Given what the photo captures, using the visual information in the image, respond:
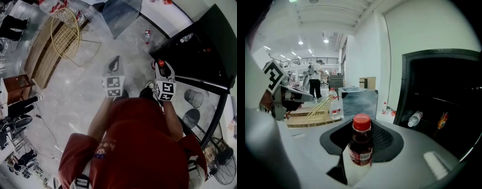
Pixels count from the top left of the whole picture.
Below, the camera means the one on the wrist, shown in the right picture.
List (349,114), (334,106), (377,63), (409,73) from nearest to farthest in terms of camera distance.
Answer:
(409,73), (349,114), (377,63), (334,106)

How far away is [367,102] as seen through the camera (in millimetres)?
784

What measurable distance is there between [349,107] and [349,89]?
496mm

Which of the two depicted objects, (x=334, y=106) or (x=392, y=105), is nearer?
(x=392, y=105)

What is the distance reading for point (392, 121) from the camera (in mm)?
704

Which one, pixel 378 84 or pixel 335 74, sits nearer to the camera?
pixel 378 84

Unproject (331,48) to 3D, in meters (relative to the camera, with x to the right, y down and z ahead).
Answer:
(-3.023, -4.649, 4.551)

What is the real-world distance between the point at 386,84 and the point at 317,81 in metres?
2.28

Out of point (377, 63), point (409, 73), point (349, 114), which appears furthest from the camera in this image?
point (377, 63)

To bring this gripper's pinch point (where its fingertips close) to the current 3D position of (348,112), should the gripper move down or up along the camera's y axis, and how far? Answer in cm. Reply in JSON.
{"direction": "down", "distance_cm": 18.7}

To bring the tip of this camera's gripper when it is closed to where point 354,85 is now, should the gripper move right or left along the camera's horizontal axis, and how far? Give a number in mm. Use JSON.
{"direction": "left", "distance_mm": 202}

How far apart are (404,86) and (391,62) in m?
0.84

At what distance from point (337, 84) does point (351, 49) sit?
146.9cm

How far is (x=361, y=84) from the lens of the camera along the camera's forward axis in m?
1.39

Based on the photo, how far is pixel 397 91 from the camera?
824 mm

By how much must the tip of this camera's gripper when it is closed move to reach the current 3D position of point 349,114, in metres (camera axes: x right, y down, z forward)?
(-0.130, 0.227, 0.582)

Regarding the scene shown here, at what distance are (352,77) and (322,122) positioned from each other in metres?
1.67

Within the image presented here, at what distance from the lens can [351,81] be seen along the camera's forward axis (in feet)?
6.78

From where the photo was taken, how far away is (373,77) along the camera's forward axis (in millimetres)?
971

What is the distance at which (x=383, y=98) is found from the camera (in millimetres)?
913

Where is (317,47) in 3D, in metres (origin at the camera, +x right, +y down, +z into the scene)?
(-4.411, -4.612, 3.876)

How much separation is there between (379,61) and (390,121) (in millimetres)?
934

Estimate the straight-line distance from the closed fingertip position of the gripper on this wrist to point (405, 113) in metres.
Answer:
0.28

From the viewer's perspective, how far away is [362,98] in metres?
0.73

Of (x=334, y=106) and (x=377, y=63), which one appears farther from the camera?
(x=334, y=106)

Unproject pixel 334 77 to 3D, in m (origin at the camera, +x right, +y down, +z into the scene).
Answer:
(-0.957, -0.567, 1.919)

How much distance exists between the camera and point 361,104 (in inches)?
29.32
